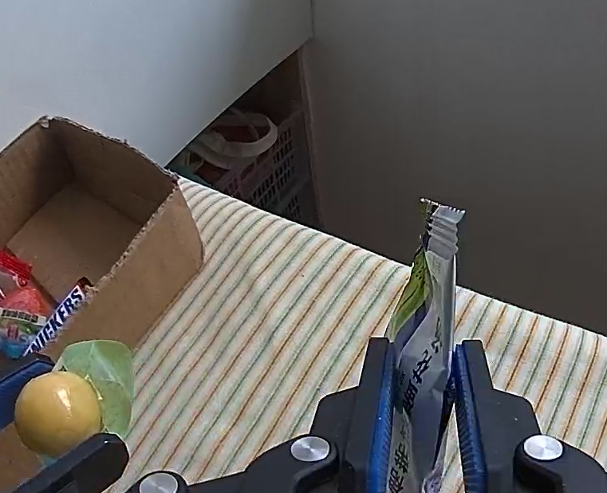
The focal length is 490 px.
Please report the distance between the lens and the point at (581, 378). Tell me briefly.
About 23 cm from the camera.

Tell me how far into the scene the point at (486, 314) sits, measured from the camera. Tell me briefly.
Maybe 26 cm.

Please report the distance between the lens and the point at (442, 317). Tell me briefly.
Maybe 10 cm.

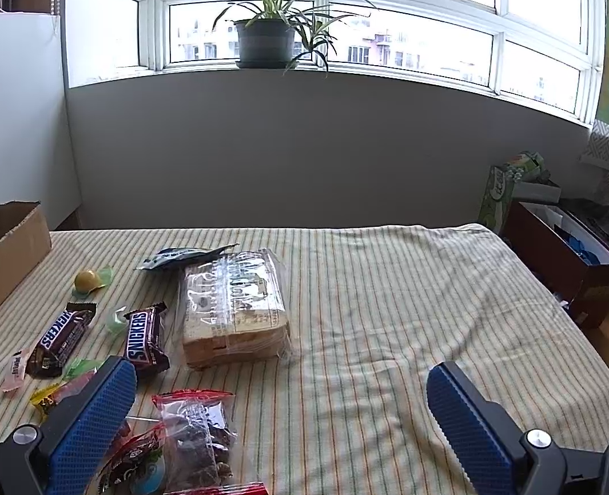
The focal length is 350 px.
Please report the distance between the lens and the point at (365, 241). Tell me briefly.
About 42 cm from the camera.

Tell me how far into the scene the point at (211, 18) sits, measured from the camera. Tell me briefly.
Maybe 126 cm.

Please report the distance between the lens and the point at (486, 36). Tell me briefly.
Maybe 133 cm.

